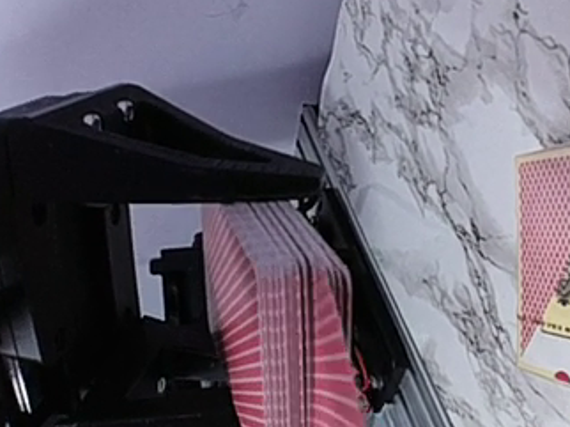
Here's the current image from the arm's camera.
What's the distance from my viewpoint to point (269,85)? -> 60.5 cm
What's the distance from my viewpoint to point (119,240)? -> 18.9 cm
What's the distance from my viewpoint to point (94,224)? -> 17.6 cm
